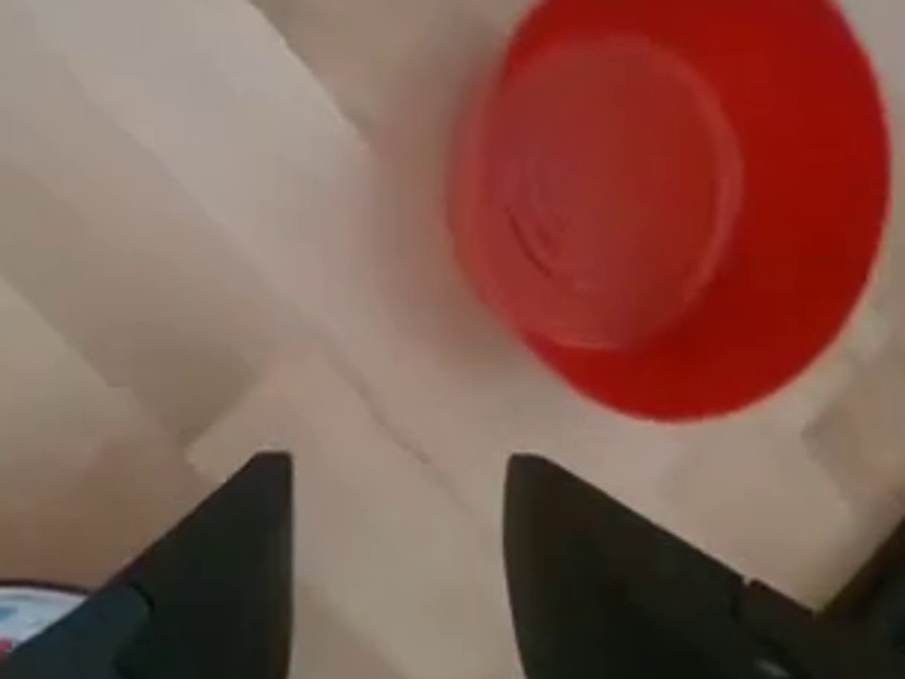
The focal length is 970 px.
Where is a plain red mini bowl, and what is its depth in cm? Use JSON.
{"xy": [668, 198], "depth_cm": 27.7}
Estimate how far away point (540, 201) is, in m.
0.267
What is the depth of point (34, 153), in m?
0.236
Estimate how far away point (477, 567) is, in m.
0.266
